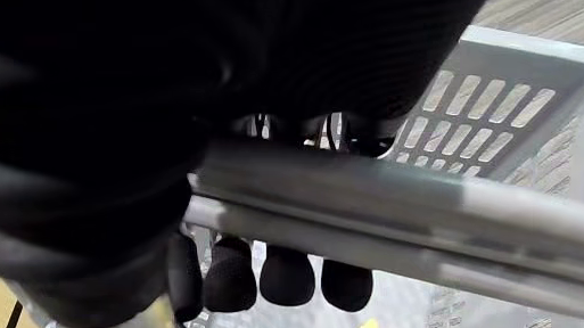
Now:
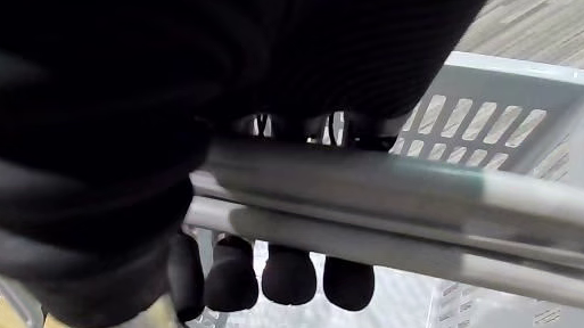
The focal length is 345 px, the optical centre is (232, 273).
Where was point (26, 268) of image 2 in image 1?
on the gripper
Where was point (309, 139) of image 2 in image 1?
on the gripper
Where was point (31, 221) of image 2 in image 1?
on the gripper
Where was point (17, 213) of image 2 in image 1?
on the gripper
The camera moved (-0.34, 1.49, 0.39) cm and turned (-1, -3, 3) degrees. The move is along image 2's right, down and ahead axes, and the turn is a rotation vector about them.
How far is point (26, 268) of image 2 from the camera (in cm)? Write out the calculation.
In image 1: it moves with the camera, so can't triangulate
Depth ≈ 6.1 cm
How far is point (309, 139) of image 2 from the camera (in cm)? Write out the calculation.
In image 1: it moves with the camera, so can't triangulate
Depth ≈ 9.6 cm
